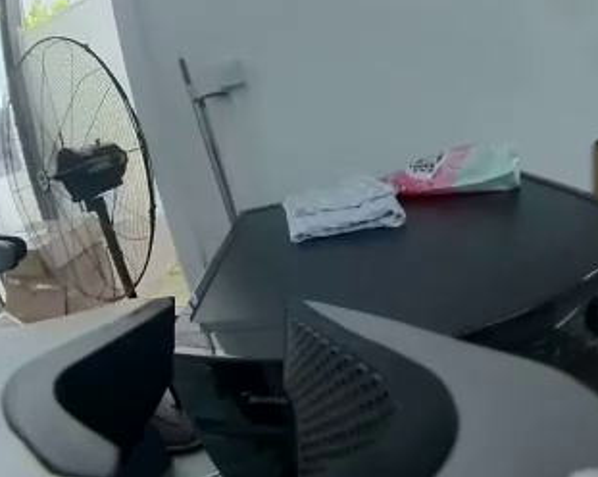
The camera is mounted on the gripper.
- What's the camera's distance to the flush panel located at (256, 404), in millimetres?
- 293 mm
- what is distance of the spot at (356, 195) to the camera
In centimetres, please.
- 54.1 cm
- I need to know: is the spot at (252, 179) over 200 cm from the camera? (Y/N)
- N
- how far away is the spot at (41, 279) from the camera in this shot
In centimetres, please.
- 92.2 cm
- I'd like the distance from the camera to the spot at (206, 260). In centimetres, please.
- 105.2 cm
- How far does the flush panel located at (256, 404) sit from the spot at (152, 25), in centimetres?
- 107.1 cm
